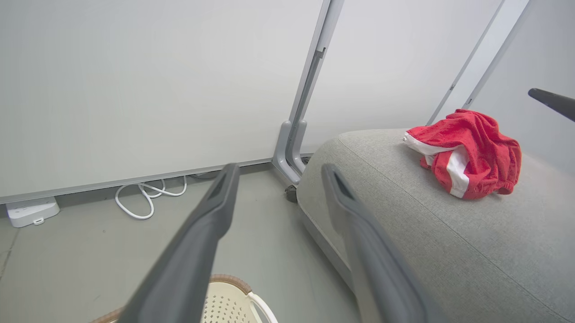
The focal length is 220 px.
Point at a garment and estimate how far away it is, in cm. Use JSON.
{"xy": [472, 156], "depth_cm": 36.4}
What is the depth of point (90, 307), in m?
0.393
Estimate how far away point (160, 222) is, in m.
0.587
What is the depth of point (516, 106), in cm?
102.8
